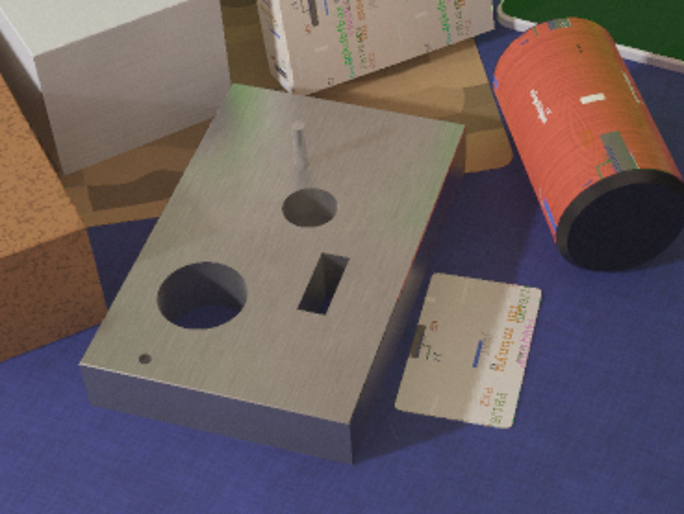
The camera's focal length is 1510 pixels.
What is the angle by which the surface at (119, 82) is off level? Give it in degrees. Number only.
90
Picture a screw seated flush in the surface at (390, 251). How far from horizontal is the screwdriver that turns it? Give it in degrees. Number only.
90
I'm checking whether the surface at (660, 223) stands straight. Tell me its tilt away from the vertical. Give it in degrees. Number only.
0
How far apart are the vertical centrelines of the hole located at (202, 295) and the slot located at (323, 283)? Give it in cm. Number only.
6
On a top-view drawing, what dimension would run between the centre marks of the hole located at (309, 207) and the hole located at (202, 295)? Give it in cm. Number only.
7
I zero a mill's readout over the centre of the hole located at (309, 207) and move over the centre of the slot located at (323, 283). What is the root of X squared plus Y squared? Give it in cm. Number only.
5
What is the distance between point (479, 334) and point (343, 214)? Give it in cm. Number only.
9
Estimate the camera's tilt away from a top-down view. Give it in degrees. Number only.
44
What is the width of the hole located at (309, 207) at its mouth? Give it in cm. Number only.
3
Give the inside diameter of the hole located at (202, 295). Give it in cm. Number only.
4
